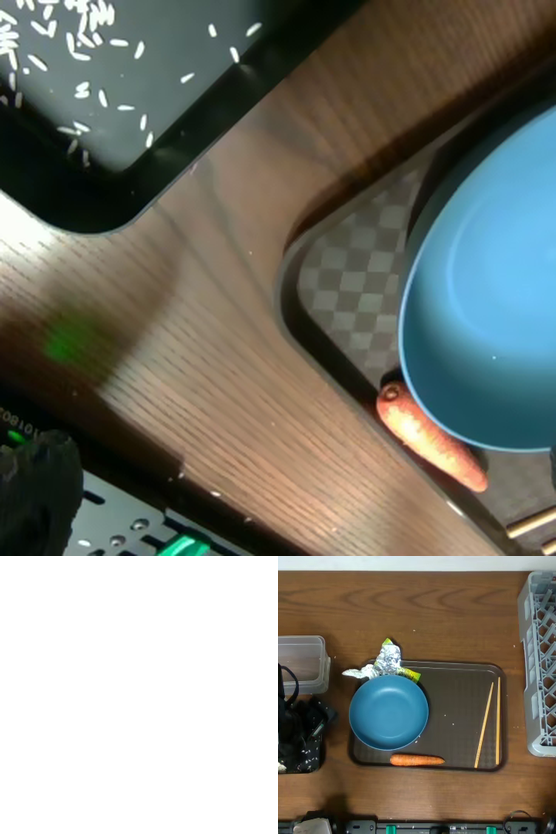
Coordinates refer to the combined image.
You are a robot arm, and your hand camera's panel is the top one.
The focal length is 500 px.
Looking through the camera, the point at (x=62, y=53) is about 19 cm away.
The straight-line distance between the black tray near (x=172, y=93) and the point at (x=62, y=53) is 4 cm.
From the lens, the point at (x=176, y=428) is about 30 cm away.
Depth comparison of the point at (x=115, y=411) and the black tray near (x=172, y=93): the farther is the point at (x=115, y=411).
Measured from the camera, the point at (x=139, y=309) is 25 cm away.
Relative to the camera, the point at (x=279, y=67) sits at a depth of 19 cm.
The point at (x=393, y=55) sits 21 cm from the camera.
